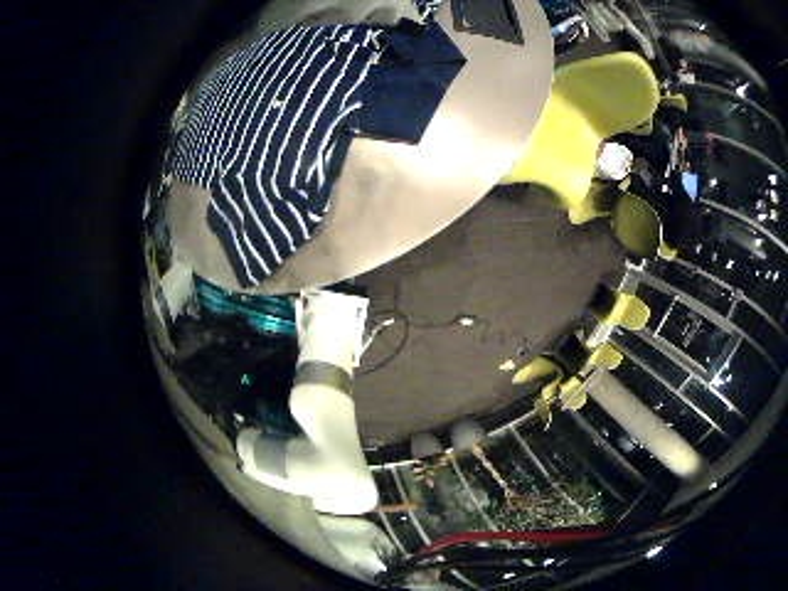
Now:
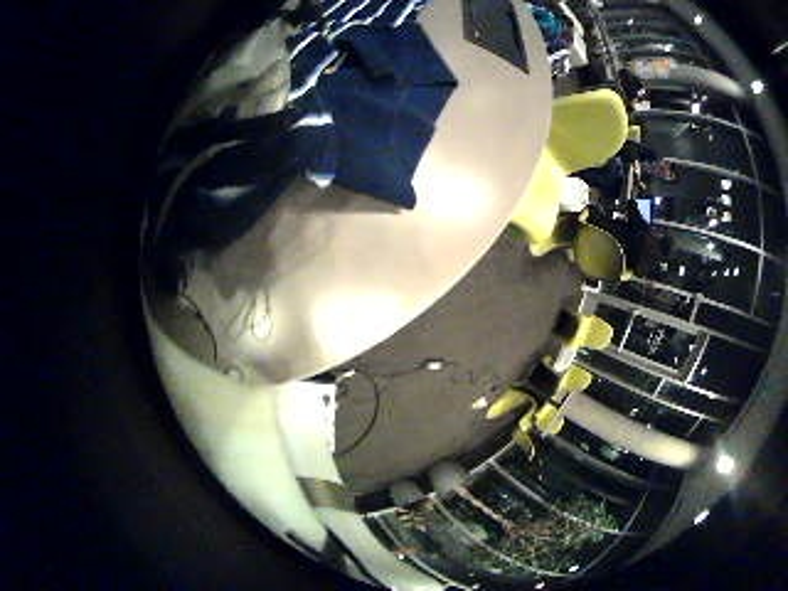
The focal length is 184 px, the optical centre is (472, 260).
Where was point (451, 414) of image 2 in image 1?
[479, 373]
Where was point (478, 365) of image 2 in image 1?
[510, 328]
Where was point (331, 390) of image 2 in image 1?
[364, 304]
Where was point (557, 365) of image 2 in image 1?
[590, 340]
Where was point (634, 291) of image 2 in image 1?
[677, 275]
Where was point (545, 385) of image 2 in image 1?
[574, 358]
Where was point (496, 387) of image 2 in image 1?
[525, 353]
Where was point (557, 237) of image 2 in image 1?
[597, 205]
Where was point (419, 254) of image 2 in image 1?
[428, 193]
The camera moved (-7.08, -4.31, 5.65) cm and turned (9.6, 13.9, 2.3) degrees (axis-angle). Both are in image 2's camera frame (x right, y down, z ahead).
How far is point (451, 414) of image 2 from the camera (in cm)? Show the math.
In image 1: (479, 373)
Lens distortion: too large to triangulate
Estimated depth: about 147.9 cm
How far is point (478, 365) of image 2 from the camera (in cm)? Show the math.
In image 1: (510, 328)
Lens distortion: too large to triangulate
Estimated depth: about 153.1 cm
